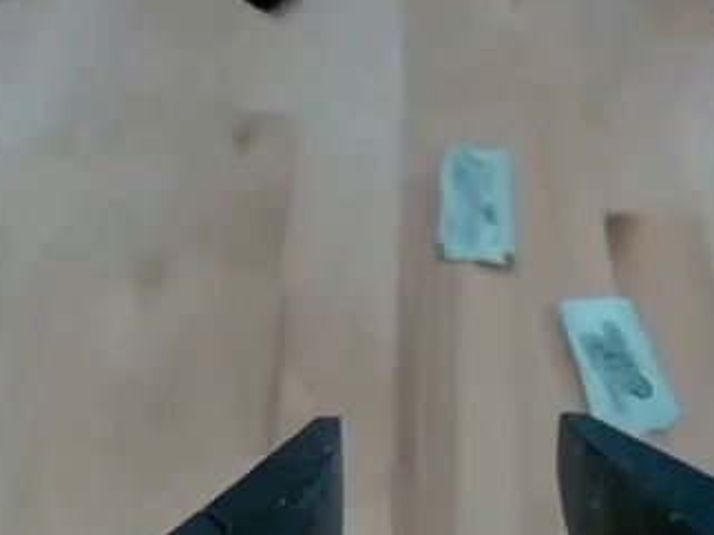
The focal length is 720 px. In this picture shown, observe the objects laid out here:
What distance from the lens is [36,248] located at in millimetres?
300

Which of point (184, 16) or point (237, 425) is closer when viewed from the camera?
point (237, 425)

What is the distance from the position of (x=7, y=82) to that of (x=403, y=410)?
25.0 centimetres

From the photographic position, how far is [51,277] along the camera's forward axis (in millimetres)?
292

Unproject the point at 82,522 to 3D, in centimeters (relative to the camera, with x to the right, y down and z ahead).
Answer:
(-9.2, 8.6, 23.7)

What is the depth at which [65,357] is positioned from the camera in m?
0.272

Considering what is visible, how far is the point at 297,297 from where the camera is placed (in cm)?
29.2

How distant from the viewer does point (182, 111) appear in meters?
0.349

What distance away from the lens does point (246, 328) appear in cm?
28.3

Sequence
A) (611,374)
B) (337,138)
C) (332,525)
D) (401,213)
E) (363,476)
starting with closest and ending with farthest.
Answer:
1. (332,525)
2. (363,476)
3. (611,374)
4. (401,213)
5. (337,138)

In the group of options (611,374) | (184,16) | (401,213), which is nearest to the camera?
(611,374)

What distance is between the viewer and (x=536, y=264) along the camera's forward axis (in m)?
0.307

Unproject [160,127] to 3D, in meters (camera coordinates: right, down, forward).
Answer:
(-0.092, -0.065, 0.343)

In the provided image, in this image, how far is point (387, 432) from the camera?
0.853 ft

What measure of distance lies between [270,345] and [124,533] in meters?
0.085

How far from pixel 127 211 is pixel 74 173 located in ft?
0.110

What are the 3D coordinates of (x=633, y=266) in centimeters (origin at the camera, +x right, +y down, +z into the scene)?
(12.1, 0.0, 30.9)

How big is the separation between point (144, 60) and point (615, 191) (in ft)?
0.785

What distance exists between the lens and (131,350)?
10.84 inches

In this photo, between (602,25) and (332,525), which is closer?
(332,525)

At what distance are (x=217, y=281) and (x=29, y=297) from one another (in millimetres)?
74

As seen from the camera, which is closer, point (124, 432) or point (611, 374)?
point (124, 432)
